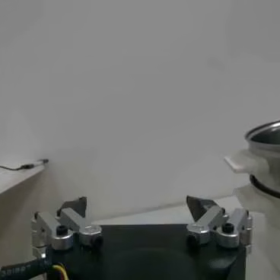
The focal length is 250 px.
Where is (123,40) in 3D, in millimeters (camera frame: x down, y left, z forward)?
(-278, 47, 701)

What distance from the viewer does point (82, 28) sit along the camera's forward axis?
2.311 feet

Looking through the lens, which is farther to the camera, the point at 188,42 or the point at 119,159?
the point at 119,159

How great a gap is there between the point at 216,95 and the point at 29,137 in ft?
1.870

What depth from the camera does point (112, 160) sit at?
751mm

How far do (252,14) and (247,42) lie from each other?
6.9cm

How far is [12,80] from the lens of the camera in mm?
738

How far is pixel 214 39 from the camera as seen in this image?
0.686 meters

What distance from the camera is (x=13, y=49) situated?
0.726 metres

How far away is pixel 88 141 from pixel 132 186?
190 mm

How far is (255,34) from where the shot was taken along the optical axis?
679 mm

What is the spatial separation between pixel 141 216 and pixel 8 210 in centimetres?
44.2

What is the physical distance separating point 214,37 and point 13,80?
0.595 metres

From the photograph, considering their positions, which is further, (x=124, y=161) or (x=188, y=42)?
(x=124, y=161)

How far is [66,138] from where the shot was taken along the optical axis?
750 millimetres

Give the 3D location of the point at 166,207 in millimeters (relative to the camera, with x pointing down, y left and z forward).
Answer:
(203, -78, 757)

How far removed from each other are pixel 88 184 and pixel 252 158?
0.523m

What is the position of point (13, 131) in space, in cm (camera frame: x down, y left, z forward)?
(-2.7, 39.6, 75.9)

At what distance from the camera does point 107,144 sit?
0.745 m

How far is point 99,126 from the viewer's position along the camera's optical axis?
73.8 cm
